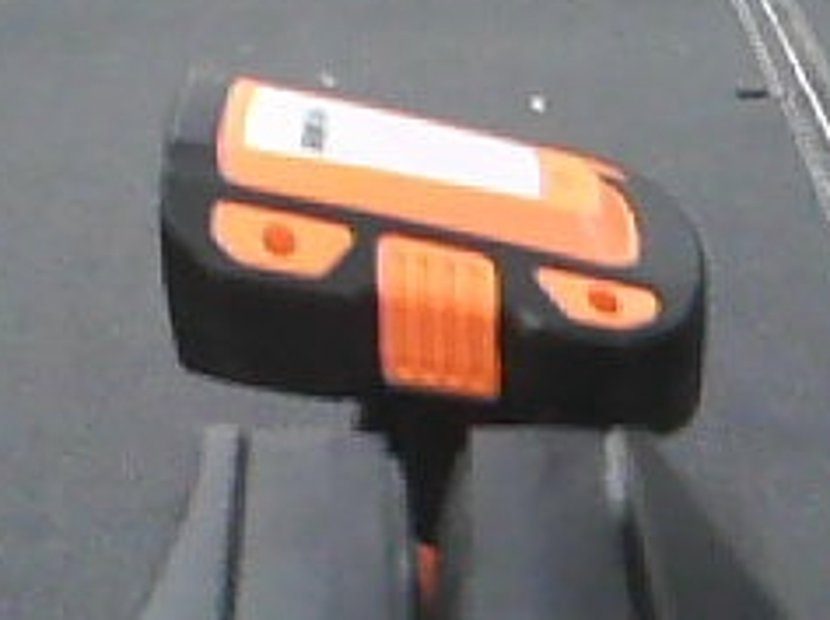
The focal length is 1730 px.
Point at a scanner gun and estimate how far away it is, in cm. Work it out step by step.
Position in the image: (429, 260)
Endpoints: (166, 266), (697, 393)
Apparent size = √((697 - 166)² + (393 - 266)²) = 546 px
Real size ≈ 9.6 cm
Depth = focal length · real size / apparent size = 1730 · 9.6 / 546 = 30.4 cm
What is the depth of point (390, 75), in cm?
73.9
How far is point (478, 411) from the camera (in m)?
0.30
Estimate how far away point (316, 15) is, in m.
0.80
